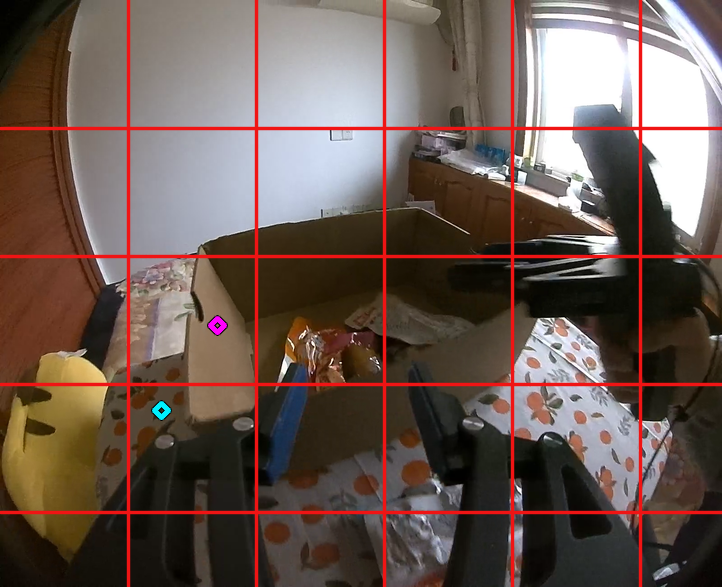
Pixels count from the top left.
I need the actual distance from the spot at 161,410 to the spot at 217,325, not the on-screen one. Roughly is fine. About 13 cm.
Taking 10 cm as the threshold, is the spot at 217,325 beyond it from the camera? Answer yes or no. Yes.
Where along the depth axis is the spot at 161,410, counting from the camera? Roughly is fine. About 23 cm.
